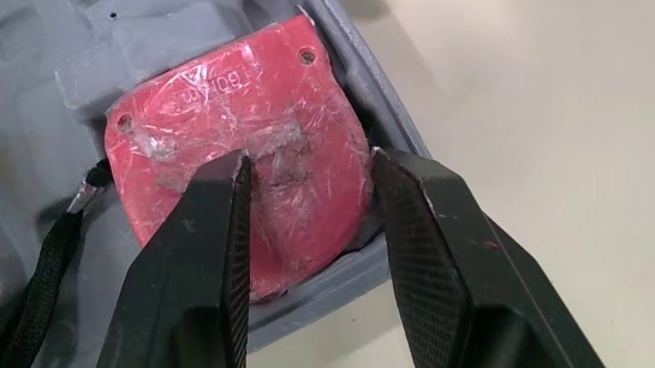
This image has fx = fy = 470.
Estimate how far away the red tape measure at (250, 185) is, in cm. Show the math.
Real size ~ 5.5 cm
Edges: (193, 61), (296, 283)
Size in the image = sqrt((296 - 193)**2 + (283 - 61)**2) = 245 px
Distance = focal length * real size / size in the image = 470 * 5.5 / 245 = 10.6 cm
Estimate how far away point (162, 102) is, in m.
0.11
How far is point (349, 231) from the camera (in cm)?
9.9
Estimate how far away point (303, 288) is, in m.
0.10
